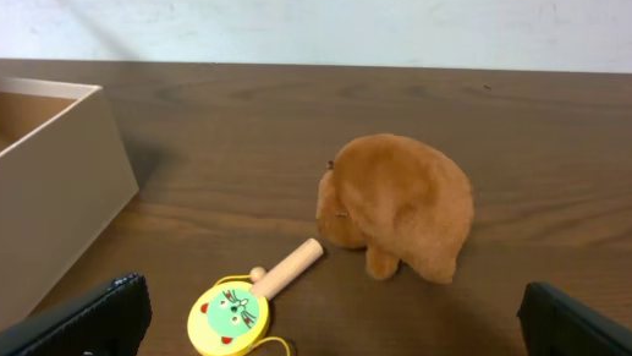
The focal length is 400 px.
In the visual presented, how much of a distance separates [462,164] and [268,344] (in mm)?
249

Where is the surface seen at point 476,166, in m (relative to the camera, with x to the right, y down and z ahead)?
(0.156, -0.011, 0.379)

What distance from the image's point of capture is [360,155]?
26.2 centimetres

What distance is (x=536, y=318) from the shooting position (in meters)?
0.09

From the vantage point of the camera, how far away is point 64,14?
574 millimetres

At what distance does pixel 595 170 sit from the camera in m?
0.37

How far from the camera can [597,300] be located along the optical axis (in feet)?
0.85

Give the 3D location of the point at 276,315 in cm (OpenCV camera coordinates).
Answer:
(-2.5, 8.8, 25.9)

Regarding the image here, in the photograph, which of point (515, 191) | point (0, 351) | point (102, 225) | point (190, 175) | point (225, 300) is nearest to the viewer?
point (0, 351)

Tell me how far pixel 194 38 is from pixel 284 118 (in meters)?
0.23

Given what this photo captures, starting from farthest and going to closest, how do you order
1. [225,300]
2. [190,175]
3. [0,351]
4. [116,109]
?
[116,109]
[190,175]
[225,300]
[0,351]

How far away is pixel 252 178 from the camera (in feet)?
1.22

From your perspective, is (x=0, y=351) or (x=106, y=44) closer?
(x=0, y=351)

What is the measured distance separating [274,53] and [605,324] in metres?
0.57

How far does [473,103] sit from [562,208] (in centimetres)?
19.5

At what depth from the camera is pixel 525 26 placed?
53.3 cm

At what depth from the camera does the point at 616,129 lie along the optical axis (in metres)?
0.43

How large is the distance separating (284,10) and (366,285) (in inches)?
16.42

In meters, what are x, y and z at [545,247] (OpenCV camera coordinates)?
(0.176, 0.053, 0.297)

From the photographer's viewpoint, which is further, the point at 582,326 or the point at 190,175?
the point at 190,175

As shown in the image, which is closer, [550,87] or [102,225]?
[102,225]

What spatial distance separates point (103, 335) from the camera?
82mm

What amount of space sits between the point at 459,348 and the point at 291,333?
102 millimetres
